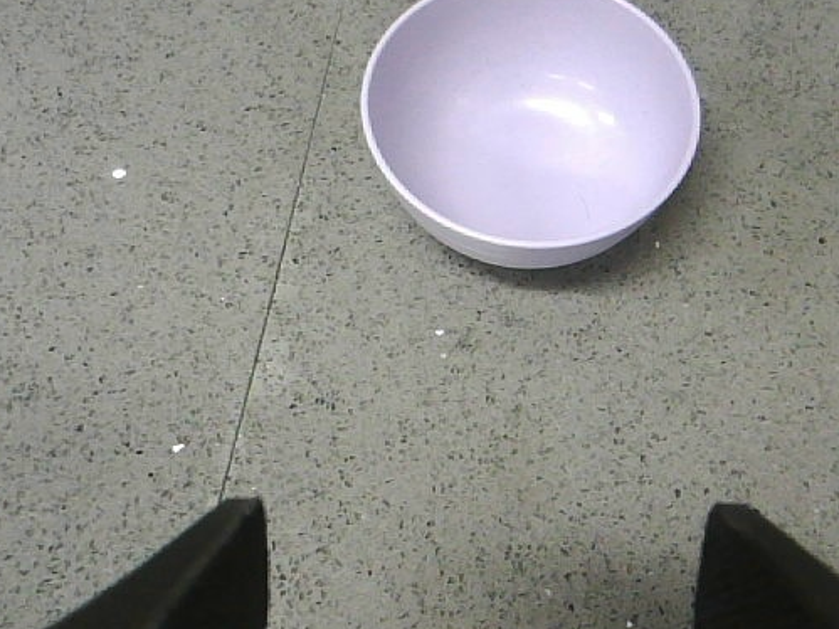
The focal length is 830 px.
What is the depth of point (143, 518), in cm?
31.5
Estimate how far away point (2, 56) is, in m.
0.400
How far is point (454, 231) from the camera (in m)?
0.307
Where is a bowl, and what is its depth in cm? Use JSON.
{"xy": [530, 110], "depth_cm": 38.1}
